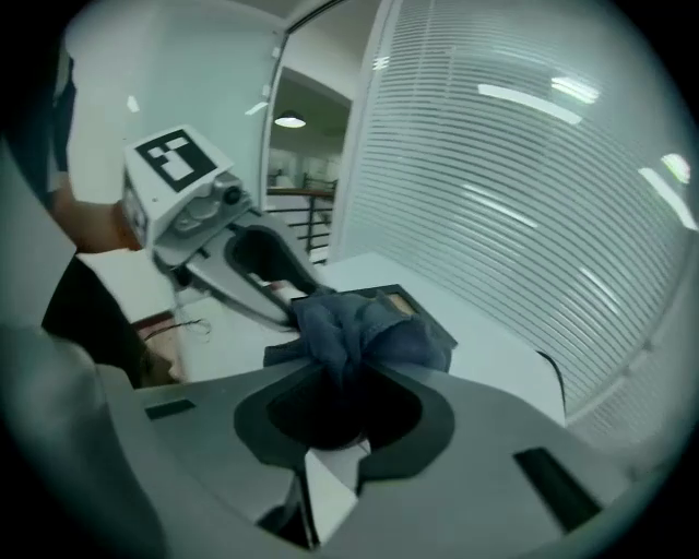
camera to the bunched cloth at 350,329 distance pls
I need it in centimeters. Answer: 10.3 centimeters or so.
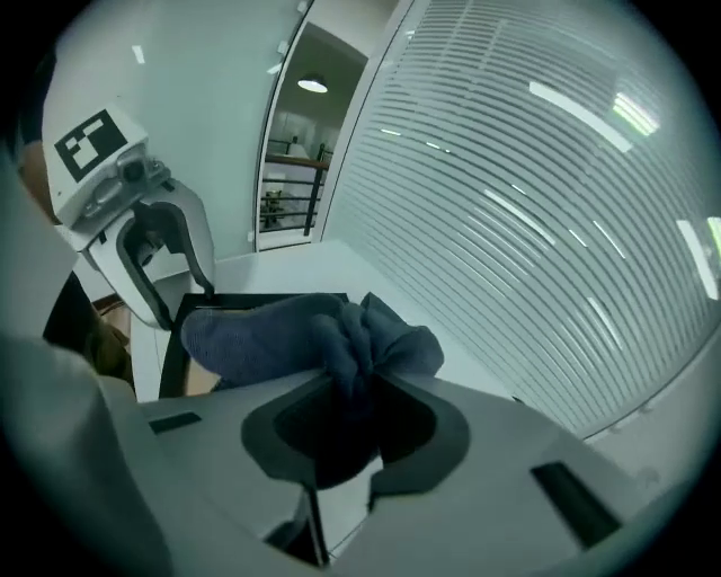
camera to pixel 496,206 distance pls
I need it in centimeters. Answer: 25.5 centimeters or so.
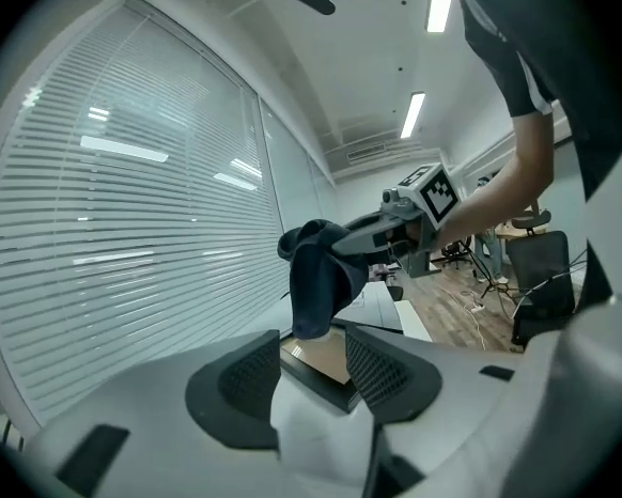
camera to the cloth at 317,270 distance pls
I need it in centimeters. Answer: 19.5 centimeters or so.
